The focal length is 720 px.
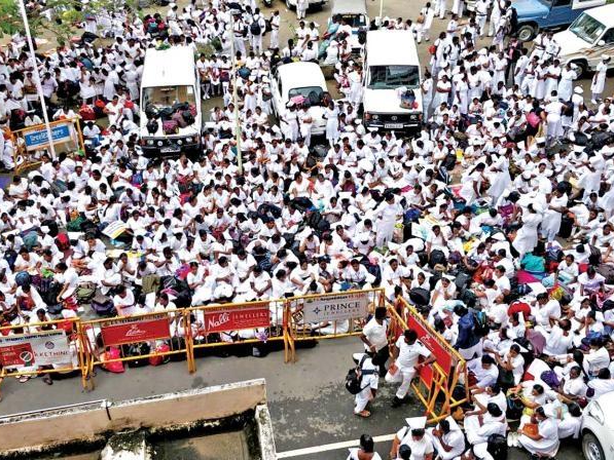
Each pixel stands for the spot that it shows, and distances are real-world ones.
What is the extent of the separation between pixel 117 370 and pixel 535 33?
16231 millimetres

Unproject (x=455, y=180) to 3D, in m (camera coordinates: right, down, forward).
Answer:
(3.10, -1.05, 15.31)

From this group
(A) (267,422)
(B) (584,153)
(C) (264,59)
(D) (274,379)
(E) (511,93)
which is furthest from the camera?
(C) (264,59)

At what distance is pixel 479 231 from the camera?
12.8 metres

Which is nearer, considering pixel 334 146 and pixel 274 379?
pixel 274 379

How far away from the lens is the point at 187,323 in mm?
10007

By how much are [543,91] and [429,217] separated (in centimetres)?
698

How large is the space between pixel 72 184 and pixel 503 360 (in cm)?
893

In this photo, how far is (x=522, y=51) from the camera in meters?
19.2

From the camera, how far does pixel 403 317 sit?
10396mm

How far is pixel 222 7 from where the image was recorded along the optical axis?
880 inches

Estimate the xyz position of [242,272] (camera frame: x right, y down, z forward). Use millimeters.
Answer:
(-1049, 690, 11641)

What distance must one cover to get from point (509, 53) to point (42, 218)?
12.4m

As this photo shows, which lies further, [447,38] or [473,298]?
[447,38]

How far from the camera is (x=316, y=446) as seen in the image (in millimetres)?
9182

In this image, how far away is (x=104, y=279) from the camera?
1164 centimetres

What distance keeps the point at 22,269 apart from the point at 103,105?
7.82 m

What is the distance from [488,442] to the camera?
28.9 ft

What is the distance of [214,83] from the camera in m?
19.4

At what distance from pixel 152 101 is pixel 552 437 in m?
11.5

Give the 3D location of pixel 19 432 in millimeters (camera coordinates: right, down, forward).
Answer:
(-2497, 1762, 6147)

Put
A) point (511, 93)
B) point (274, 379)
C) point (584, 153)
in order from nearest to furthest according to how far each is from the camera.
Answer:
point (274, 379)
point (584, 153)
point (511, 93)
